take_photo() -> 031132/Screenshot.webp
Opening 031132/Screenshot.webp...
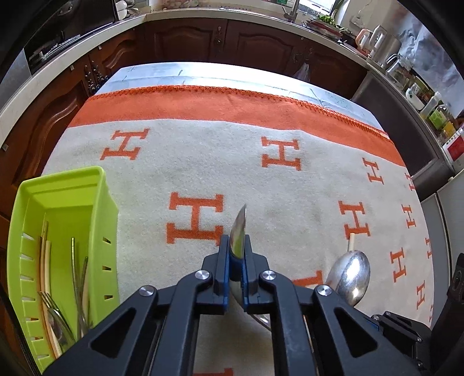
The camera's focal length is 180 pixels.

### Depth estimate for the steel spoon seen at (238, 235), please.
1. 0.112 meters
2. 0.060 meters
1. 0.112 meters

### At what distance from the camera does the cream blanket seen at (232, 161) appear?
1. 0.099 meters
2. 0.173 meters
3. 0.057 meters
2. 0.173 meters

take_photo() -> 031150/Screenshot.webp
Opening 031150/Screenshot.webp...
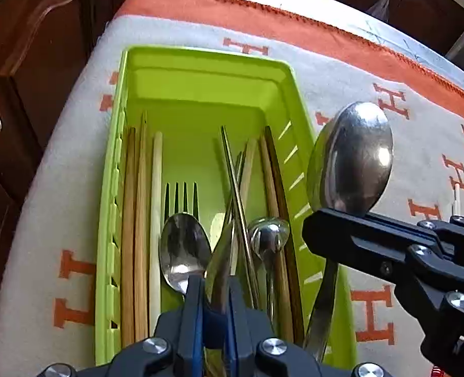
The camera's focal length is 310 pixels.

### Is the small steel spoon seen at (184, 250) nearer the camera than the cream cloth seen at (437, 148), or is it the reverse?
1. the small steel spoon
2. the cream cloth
1. the small steel spoon

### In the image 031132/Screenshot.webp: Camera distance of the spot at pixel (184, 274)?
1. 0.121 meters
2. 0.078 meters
1. 0.121 meters

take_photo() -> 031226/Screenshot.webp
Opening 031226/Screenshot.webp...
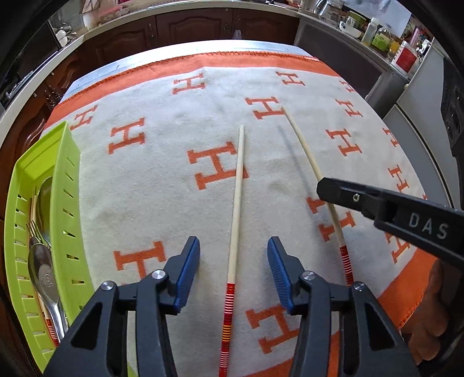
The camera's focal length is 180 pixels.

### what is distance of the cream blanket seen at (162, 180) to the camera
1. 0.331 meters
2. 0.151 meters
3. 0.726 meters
2. 0.151 meters

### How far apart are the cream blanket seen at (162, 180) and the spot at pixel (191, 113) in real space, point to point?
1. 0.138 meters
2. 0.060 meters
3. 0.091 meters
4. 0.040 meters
3. 0.091 meters

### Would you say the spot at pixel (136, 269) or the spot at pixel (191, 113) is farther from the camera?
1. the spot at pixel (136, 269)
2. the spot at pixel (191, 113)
2. the spot at pixel (191, 113)

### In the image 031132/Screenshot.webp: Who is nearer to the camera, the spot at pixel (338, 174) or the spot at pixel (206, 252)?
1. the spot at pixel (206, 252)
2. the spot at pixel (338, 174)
1. the spot at pixel (206, 252)

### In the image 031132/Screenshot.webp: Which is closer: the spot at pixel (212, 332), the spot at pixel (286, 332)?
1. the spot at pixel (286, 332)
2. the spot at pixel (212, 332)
1. the spot at pixel (286, 332)

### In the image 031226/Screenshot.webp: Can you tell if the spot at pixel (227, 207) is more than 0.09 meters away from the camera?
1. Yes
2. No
1. Yes

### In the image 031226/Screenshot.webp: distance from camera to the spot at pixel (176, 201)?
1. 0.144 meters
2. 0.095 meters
1. 0.144 meters

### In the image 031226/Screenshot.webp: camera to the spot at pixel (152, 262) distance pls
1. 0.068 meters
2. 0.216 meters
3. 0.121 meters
3. 0.121 meters

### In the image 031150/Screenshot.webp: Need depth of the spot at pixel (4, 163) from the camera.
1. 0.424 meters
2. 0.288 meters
2. 0.288 meters

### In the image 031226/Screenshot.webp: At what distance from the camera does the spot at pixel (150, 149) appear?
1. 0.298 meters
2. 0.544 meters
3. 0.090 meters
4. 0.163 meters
4. 0.163 meters

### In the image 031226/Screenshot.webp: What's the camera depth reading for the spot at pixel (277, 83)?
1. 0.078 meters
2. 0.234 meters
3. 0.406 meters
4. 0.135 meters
2. 0.234 meters

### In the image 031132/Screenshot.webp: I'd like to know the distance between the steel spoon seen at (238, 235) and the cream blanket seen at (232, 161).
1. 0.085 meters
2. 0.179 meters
1. 0.085 meters

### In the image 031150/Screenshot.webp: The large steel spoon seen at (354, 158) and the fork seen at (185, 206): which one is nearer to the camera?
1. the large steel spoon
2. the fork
1. the large steel spoon

